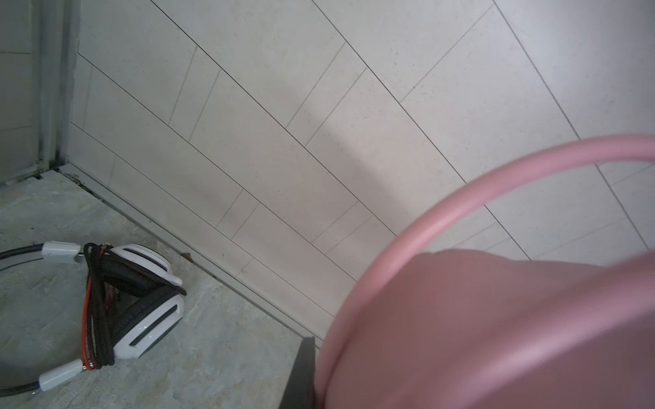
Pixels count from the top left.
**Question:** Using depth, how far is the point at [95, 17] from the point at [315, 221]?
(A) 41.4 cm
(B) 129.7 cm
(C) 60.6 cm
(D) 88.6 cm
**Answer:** A

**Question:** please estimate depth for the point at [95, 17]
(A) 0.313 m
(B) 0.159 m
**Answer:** A

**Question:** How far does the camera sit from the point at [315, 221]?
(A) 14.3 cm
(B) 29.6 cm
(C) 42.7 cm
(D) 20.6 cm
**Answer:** C

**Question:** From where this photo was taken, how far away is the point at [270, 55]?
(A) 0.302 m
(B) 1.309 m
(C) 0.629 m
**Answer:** A

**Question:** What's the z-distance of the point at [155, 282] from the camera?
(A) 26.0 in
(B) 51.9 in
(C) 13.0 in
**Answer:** C

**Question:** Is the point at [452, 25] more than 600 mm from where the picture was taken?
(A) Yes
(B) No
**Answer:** B

